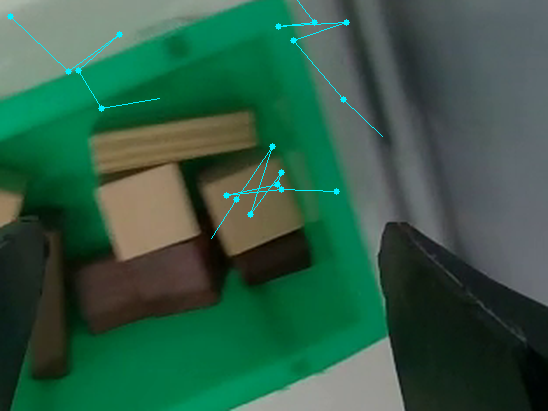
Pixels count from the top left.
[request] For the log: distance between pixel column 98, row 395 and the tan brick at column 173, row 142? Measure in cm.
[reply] 9.1 cm
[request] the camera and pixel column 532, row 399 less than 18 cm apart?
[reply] Yes
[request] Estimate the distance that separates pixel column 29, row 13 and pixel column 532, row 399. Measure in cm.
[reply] 22.7 cm
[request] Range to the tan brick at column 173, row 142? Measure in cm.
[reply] 24.5 cm
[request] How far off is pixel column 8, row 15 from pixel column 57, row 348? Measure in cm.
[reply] 12.4 cm
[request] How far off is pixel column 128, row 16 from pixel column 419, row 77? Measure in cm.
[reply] 13.4 cm
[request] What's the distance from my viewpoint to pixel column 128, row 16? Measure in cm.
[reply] 25.5 cm
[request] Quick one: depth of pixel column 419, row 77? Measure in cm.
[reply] 31.1 cm
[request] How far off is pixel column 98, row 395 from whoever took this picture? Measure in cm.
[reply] 23.9 cm
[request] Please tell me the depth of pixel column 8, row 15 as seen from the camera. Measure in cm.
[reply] 24.4 cm
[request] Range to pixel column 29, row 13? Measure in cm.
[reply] 24.6 cm
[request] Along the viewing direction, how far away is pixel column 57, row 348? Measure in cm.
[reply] 25.2 cm
